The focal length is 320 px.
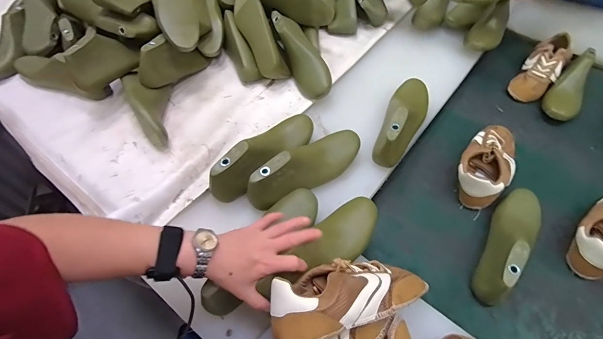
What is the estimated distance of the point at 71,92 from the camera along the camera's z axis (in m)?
0.725

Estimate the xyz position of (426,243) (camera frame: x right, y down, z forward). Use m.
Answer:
(0.231, 0.136, 0.599)

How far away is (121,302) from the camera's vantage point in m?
1.217

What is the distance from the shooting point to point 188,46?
66.0cm

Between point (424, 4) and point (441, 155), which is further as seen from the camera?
point (424, 4)

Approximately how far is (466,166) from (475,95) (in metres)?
0.285

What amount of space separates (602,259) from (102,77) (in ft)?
3.102

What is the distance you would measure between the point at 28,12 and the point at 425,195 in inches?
39.08

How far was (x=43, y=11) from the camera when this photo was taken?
78.1cm

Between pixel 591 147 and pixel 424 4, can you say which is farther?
pixel 424 4

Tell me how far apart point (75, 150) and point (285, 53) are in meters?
0.485

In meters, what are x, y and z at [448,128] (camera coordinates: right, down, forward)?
(0.338, -0.093, 0.745)

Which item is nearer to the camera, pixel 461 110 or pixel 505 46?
pixel 461 110

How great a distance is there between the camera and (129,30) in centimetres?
66.7

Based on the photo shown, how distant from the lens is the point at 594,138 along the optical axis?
2.377 ft

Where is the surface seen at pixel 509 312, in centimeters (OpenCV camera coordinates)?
(34.0, 23.3, 52.9)

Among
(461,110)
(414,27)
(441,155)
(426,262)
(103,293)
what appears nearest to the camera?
(426,262)

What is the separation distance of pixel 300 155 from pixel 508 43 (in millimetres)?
791

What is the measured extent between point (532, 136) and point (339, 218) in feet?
1.731

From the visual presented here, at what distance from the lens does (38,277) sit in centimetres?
29.1

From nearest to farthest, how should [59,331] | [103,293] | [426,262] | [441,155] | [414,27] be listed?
1. [59,331]
2. [426,262]
3. [441,155]
4. [414,27]
5. [103,293]

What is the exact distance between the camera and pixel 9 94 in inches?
28.54

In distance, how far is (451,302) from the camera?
53.0 centimetres
